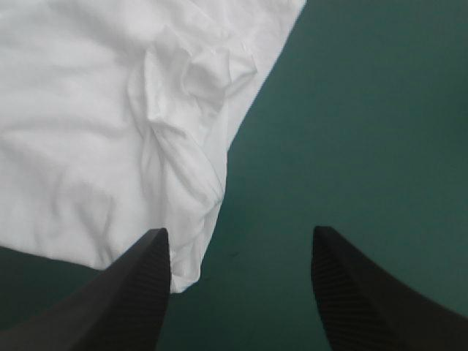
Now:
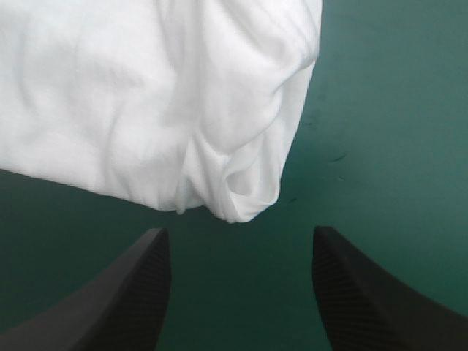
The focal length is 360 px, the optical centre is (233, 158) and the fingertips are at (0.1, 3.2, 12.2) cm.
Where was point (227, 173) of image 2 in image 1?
[173, 262]
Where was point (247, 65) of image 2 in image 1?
[187, 206]
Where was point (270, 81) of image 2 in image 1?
[198, 214]
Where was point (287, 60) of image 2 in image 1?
[207, 204]
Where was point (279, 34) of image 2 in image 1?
[204, 191]
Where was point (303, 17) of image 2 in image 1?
[216, 182]
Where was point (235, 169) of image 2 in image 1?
[177, 259]
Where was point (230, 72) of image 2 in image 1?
[179, 209]
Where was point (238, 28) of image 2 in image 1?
[184, 187]
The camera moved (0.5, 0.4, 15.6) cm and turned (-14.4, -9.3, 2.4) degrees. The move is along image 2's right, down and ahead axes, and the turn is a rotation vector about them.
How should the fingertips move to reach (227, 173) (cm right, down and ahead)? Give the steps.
In image 1: (173, 262)
Lens distortion: small
With the camera's turn undone = (173, 262) rotated by (14.4, 9.3, -2.4) degrees = (236, 169)
Shift in x = 236 - 227 = 9 px, too small to triangulate
Depth by eye ≈ 17.4 cm
Right of the camera = (x - centre x) · depth / focal length = (227 - 233) · 17.4 / 360 = -0.3 cm
Down from the camera = (y - centre y) · depth / focal length = (173 - 158) · 17.4 / 360 = 0.7 cm
Offset = (right, down, depth) - fingertips = (-0.3, 0.7, 17.4) - (0.1, 3.2, 12.2) = (-0.4, -2.5, 5.2) cm
If I closed now, would that point be between the fingertips? no
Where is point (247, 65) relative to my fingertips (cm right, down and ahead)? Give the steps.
In image 1: (187, 206)
Lens distortion: small
With the camera's turn undone = (187, 206) rotated by (14.4, 9.3, -2.4) degrees = (246, 115)
Shift in y = 115 - 65 = 50 px
Pixels from centre = 115 - 158 = -43 px
Depth = (focal length · move down - pixels from centre · move ahead) / shift = (360 · 0.4 - (-43) · 15.6) / 50 = (144 - (-670.8)) / 50 = 814.8 / 50 = 16.3 cm
Right of the camera = (x - centre x) · depth / focal length = (247 - 233) · 16.3 / 360 = 0.6 cm
Down from the camera = (y - centre y) · depth / focal length = (65 - 158) · 16.3 / 360 = -4.2 cm
Offset = (right, down, depth) - fingertips = (0.6, -4.2, 16.3) - (0.1, 3.2, 12.2) = (0.5, -7.4, 4.1) cm
If I closed now, would that point be between the fingertips? no
